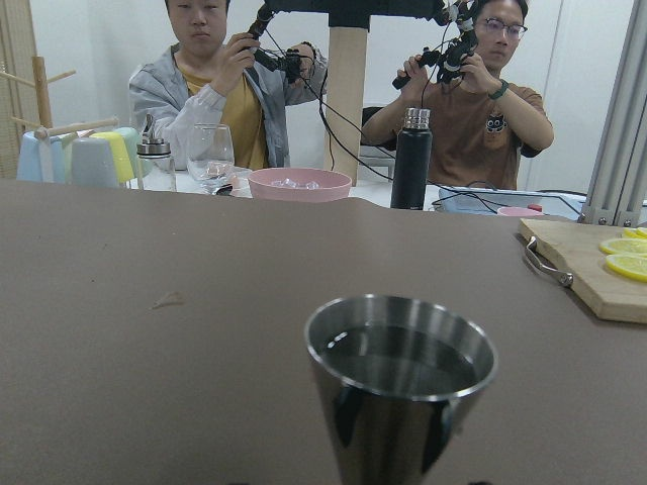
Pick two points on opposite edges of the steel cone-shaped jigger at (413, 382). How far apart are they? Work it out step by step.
True span ≈ 4.3 cm
Edges: (323, 405), (496, 362)
Apparent span = √((496 - 323)² + (405 - 362)²) = 178 px
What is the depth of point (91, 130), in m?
0.889
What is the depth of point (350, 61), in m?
1.181
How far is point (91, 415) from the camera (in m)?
0.251
